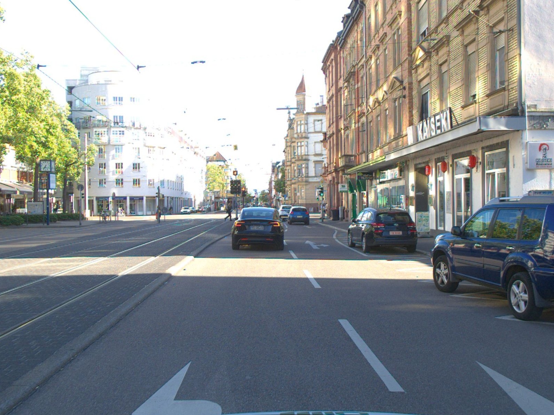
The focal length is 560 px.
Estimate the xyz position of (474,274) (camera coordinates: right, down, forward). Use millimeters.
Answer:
(3357, 1090, 9384)

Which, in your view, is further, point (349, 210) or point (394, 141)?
point (349, 210)

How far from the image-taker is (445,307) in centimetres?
891

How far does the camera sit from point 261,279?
1199 centimetres

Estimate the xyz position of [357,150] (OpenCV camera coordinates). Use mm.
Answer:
(6477, -4331, 44723)

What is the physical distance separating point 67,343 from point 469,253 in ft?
21.5

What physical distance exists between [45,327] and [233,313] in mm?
2477

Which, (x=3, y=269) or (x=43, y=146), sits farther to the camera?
(x=43, y=146)

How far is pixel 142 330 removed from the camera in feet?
23.1

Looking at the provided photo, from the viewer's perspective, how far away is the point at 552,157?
54.2 ft

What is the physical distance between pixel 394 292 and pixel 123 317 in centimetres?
506

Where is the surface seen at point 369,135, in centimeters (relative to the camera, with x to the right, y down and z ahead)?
(671, -498, 4034)

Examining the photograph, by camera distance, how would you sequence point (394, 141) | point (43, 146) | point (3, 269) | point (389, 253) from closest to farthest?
1. point (3, 269)
2. point (389, 253)
3. point (394, 141)
4. point (43, 146)

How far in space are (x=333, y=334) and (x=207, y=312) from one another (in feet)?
7.08

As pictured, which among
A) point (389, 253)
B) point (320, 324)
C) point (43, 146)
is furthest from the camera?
point (43, 146)

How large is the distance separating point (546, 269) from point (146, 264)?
10026 millimetres

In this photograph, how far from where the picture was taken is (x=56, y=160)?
60866 millimetres

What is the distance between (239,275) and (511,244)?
607 centimetres

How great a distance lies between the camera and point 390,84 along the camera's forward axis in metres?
33.0

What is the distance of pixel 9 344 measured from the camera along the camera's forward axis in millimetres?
6202

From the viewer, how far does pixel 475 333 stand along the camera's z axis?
7057 mm

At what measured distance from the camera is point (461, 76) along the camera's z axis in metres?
21.9
